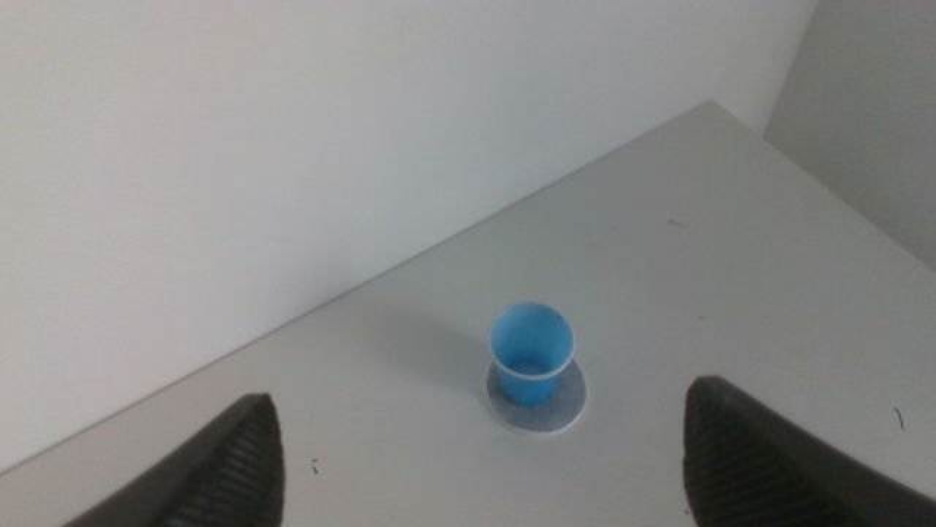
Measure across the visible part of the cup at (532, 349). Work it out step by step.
Real span ≈ 8.7 cm
Endpoints: (519, 303), (547, 399)
Span in the image = √((547 − 519)² + (399 − 303)²) = 100 px
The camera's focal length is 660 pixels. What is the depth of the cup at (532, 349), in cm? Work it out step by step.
Depth = focal length × real span ÷ span in the image = 660 × 8.7 ÷ 100 = 57.4 cm
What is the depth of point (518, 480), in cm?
54.5
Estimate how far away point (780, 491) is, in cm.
8.7
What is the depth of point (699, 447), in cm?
11.1
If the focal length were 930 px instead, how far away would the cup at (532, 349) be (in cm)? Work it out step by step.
Depth = focal length × real span ÷ span in the image = 930 × 8.7 ÷ 100 = 80.9 cm
